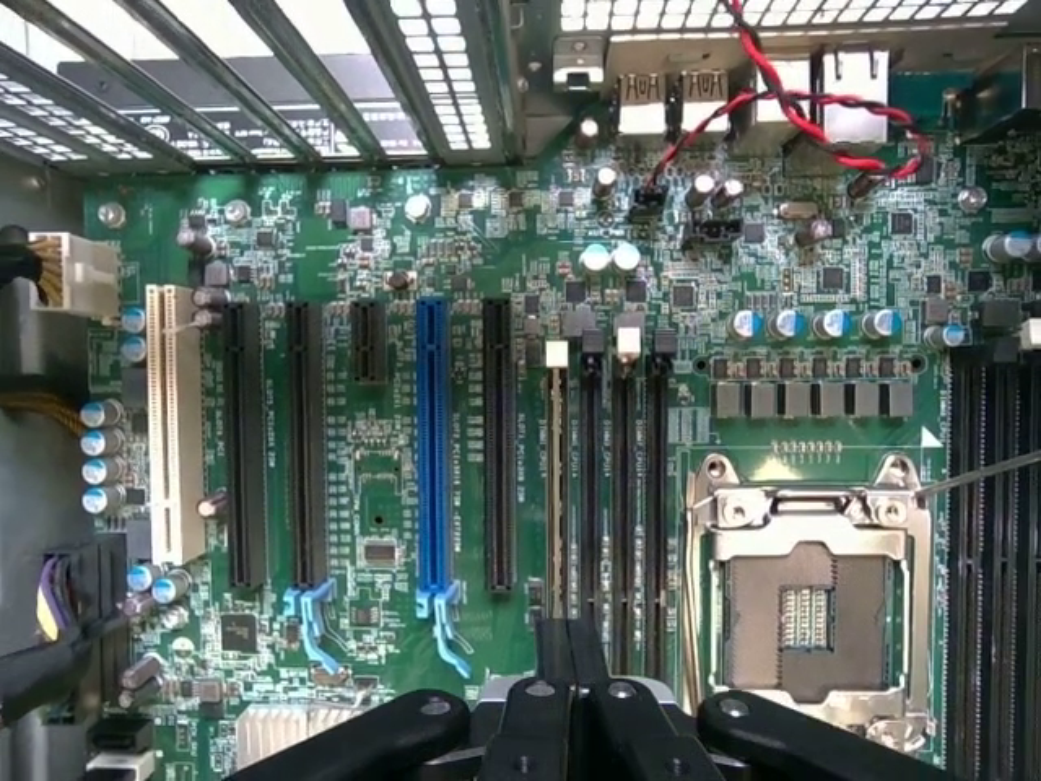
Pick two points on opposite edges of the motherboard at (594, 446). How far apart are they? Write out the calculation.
True span ≈ 27.2 cm
Edges: (92, 458), (951, 439)
Apparent span = sqrt((951 - 92)^2 + (458 - 439)^2) = 859 px
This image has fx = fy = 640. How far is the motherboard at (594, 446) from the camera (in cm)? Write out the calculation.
Distance from the camera = focal length * true span / apparent span = 640 * 27.2 / 859 = 20.3 cm
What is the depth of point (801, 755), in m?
0.080
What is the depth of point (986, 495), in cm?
19.7
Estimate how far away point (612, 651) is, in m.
0.203
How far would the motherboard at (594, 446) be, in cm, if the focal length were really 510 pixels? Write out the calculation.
Distance from the camera = focal length * true span / apparent span = 510 * 27.2 / 859 = 16.1 cm
